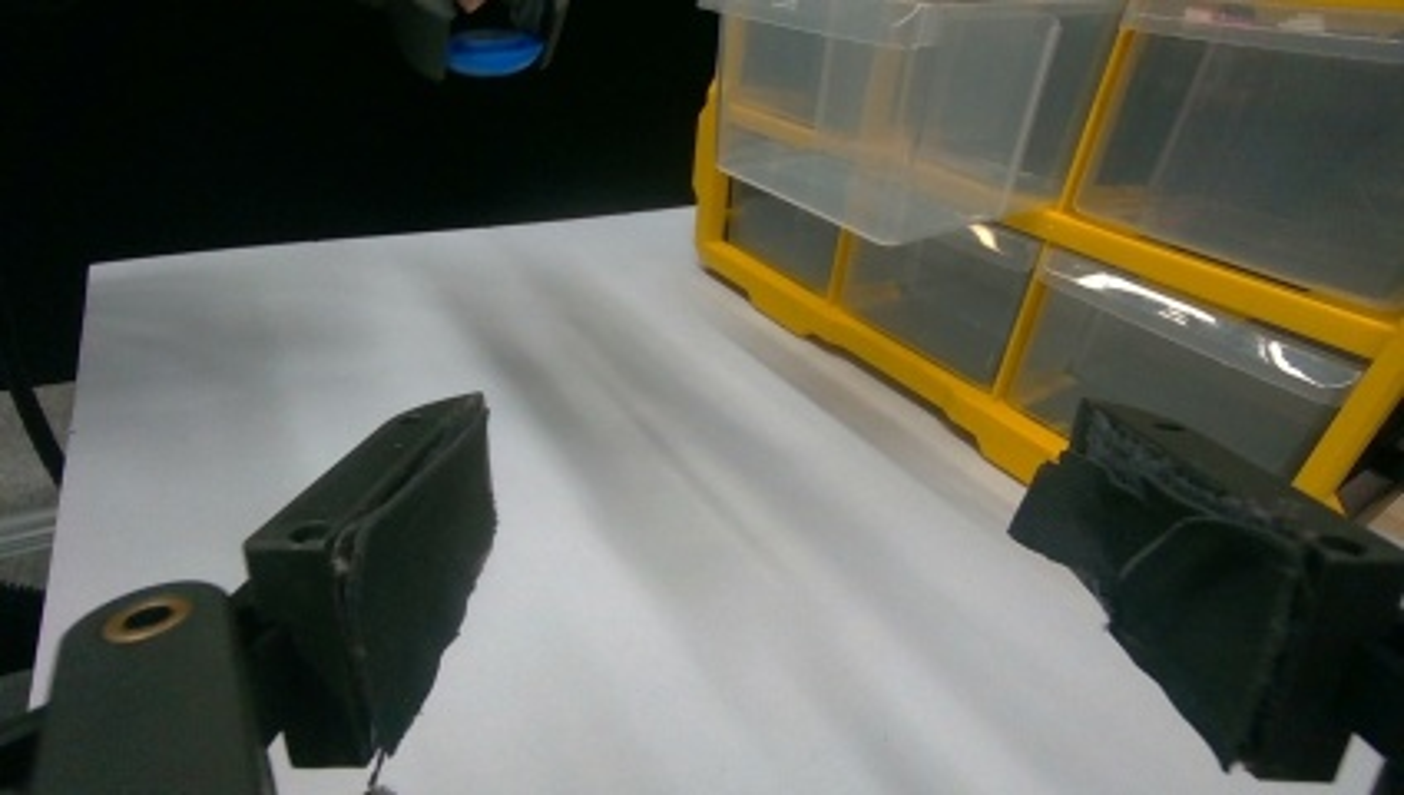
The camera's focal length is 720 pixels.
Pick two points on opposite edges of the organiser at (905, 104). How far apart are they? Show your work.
True span ≈ 15.2 cm
Edges: (720, 122), (1081, 122)
Span in the image = 1081 - 720 = 361 px
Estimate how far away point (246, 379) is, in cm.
35.9
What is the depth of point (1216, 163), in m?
0.258
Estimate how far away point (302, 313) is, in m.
0.426
